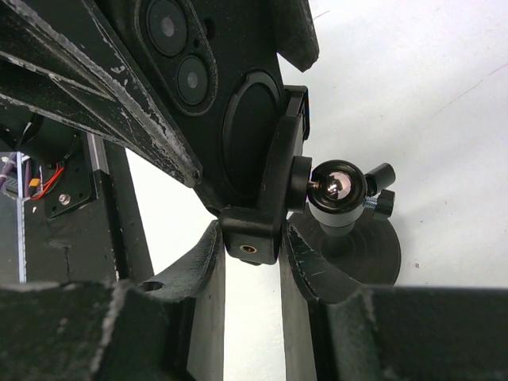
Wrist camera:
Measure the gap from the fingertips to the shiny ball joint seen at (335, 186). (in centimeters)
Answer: ~4.2 cm
